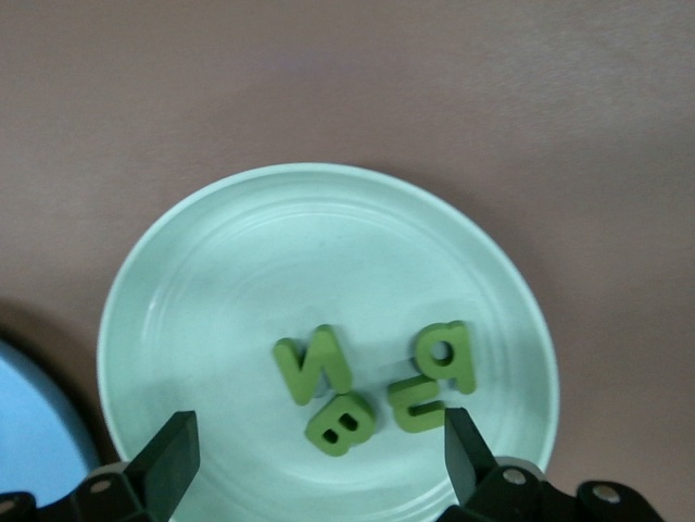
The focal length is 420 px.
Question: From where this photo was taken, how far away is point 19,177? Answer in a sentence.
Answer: The estimated depth of point 19,177 from the camera is 210 mm.

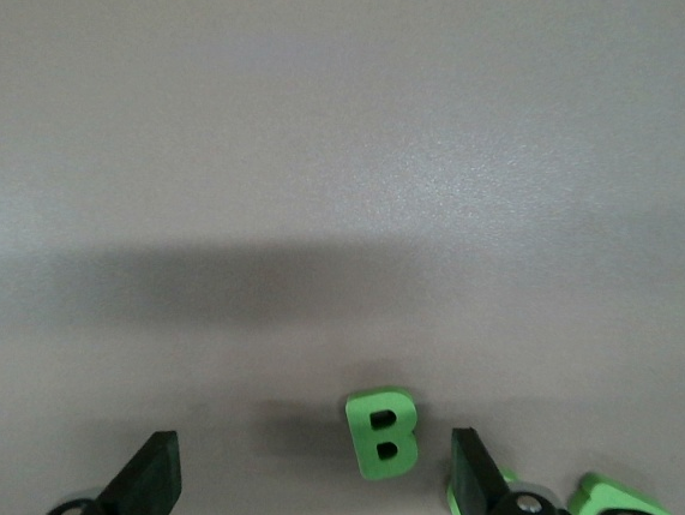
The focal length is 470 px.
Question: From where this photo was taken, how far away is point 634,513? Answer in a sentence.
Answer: The estimated depth of point 634,513 from the camera is 95 mm.

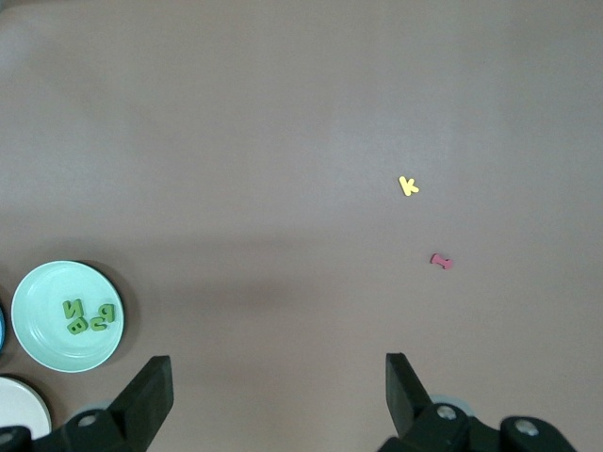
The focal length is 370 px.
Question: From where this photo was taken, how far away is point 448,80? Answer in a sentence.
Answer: The estimated depth of point 448,80 from the camera is 578 mm.

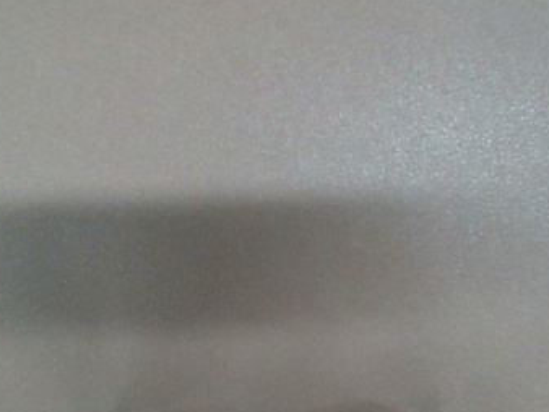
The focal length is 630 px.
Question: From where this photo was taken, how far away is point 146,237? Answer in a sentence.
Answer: The estimated depth of point 146,237 from the camera is 151 mm.

